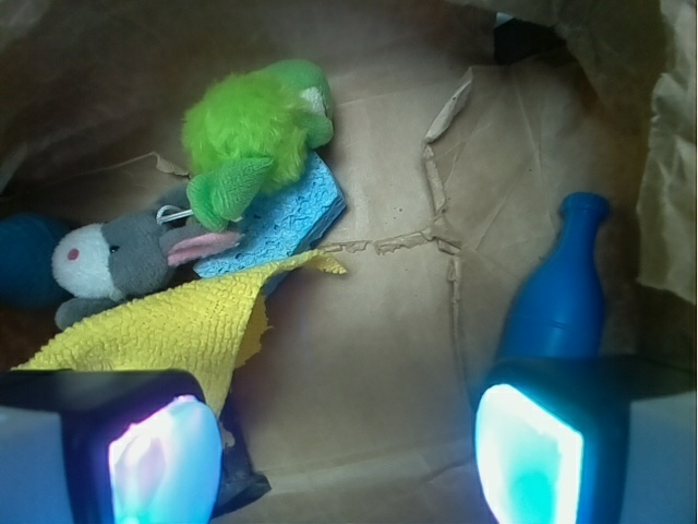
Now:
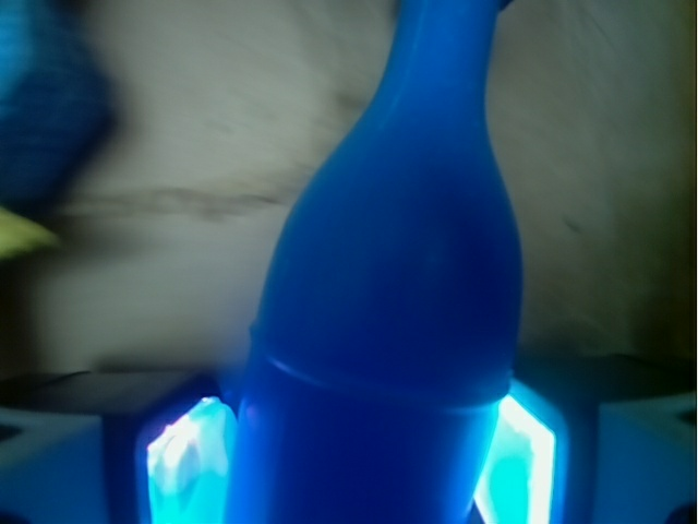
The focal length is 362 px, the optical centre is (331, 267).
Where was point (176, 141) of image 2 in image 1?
[356, 221]
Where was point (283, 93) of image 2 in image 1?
[403, 201]
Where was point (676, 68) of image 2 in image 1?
[591, 179]
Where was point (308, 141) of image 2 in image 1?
[413, 221]
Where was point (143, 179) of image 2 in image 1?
[341, 237]
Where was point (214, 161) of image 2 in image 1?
[372, 229]
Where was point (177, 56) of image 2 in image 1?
[358, 185]
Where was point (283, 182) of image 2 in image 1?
[402, 239]
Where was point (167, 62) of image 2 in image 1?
[354, 188]
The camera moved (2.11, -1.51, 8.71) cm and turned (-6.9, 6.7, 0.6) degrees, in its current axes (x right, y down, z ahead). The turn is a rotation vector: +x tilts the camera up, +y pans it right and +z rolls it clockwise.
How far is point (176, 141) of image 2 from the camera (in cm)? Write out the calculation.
Same point in image 1: (356, 221)
Lens distortion: small
Corrected for the turn = (356, 221) rotated by (6.9, -6.7, -0.6) degrees = (313, 176)
Parallax in x = 313 - 176 = 137 px
Pixels from centre = 313 - 331 = -18 px
Depth = (focal length * move right - pixels from centre * move ahead) / parallax = (362 * 2.11 - (-18) * 8.71) / 137 = (763.82 - (-156.78)) / 137 = 920.6 / 137 = 6.7 cm
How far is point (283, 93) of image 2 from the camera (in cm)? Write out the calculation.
Same point in image 1: (403, 201)
Lens distortion: small
Corrected for the turn = (403, 201) rotated by (6.9, -6.7, -0.6) degrees = (360, 156)
Parallax in x = 360 - 283 = 77 px
Pixels from centre = 360 - 331 = 29 px
Depth = (focal length * move right - pixels from centre * move ahead) / parallax = (362 * 2.11 - 29 * 8.71) / 77 = (763.82 - 252.59) / 77 = 511.23 / 77 = 6.6 cm
